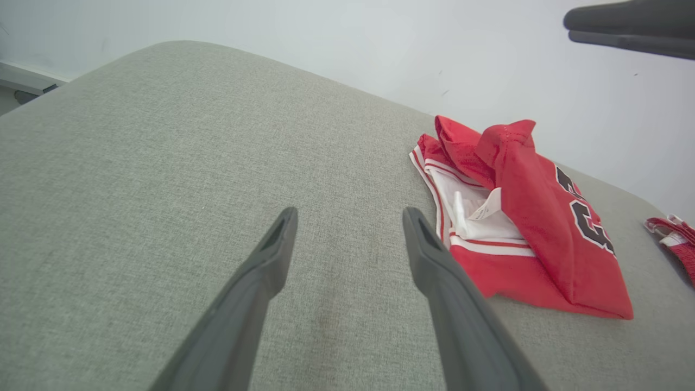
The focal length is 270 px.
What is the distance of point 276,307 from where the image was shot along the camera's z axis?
0.15 meters

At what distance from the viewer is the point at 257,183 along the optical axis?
204 mm

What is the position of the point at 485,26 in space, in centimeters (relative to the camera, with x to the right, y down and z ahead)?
(27.7, -31.7, 50.4)

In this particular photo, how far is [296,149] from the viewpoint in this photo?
0.797ft

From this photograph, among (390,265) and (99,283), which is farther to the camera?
(390,265)

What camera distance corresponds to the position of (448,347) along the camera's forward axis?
2.49 inches

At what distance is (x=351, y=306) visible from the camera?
164mm

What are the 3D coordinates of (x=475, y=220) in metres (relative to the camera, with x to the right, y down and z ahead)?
(0.105, 0.025, 0.210)

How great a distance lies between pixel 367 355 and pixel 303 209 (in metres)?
0.10

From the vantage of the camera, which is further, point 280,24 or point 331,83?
point 280,24

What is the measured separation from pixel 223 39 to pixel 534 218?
0.63 meters

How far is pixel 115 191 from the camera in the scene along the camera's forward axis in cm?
17.2

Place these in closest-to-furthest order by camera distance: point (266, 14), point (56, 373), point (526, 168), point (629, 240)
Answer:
point (56, 373)
point (526, 168)
point (629, 240)
point (266, 14)

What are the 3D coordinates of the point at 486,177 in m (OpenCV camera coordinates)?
(0.115, -0.009, 0.212)

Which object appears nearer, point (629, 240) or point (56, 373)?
point (56, 373)

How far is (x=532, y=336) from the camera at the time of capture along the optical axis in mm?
185

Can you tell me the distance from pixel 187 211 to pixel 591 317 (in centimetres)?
32.8

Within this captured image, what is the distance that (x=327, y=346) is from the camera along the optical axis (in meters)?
0.15

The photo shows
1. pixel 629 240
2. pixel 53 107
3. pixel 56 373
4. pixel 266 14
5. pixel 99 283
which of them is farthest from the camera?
pixel 266 14

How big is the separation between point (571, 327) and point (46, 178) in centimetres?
39.6

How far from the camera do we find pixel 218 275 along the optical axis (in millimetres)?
155

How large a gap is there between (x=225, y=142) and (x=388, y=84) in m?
0.46

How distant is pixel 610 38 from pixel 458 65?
474mm
